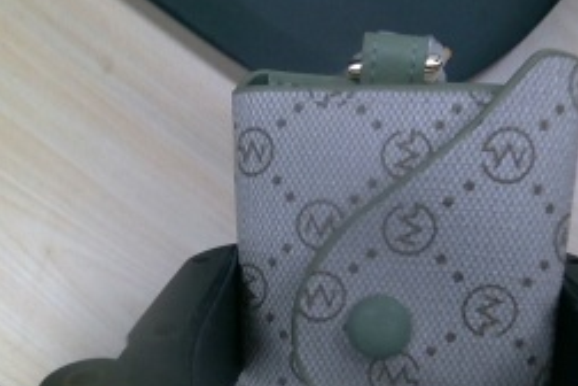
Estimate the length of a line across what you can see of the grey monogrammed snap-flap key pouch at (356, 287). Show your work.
True size ≈ 4.9 cm
Opposite edges: (245, 285), (557, 291)
Size in pixels = √((557 − 245)² + (291 − 285)²) = 312 px
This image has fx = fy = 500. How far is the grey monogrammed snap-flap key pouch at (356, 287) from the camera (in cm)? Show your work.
Depth = focal length × true size ÷ size in pixels = 500 × 4.9 ÷ 312 = 7.9 cm
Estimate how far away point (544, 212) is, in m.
0.072
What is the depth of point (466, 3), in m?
0.177
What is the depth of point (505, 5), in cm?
17.6
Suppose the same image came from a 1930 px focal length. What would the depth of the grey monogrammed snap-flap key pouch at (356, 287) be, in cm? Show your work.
Depth = focal length × true size ÷ size in pixels = 1930 × 4.9 ÷ 312 = 30.3 cm
